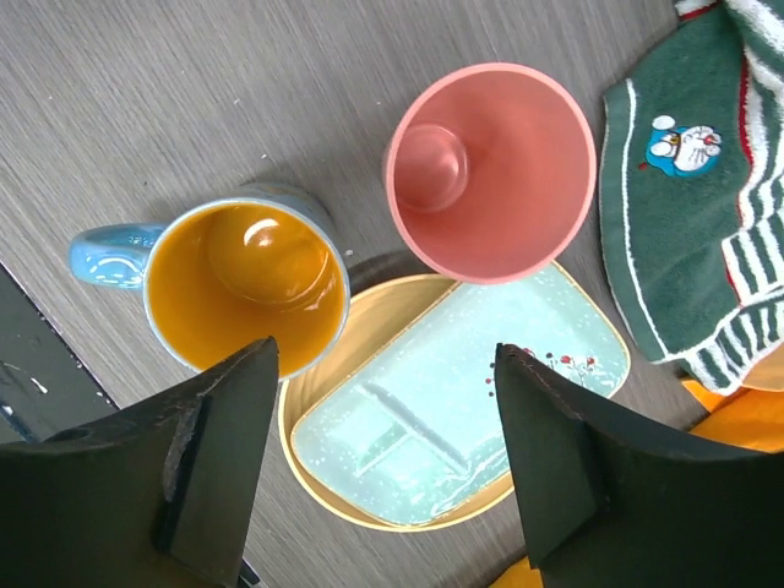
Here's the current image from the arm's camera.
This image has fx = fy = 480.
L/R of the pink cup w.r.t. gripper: Right
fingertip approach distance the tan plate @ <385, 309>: 0.12 m
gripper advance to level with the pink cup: 0.16 m
